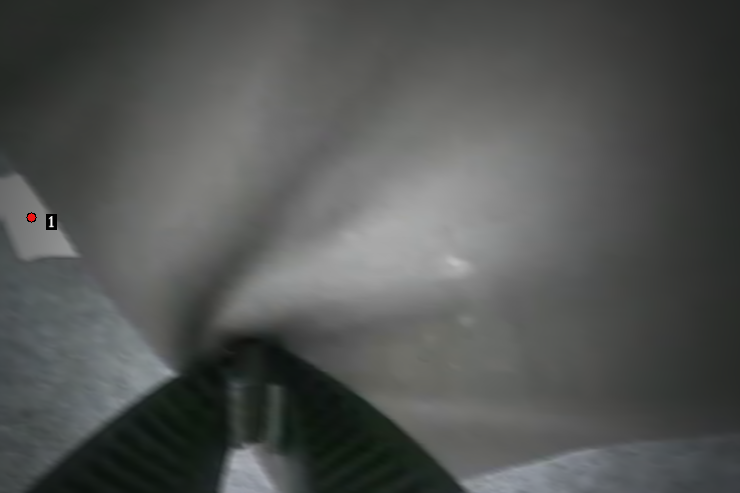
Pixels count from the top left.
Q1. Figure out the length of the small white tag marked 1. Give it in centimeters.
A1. 1.8 cm or so.

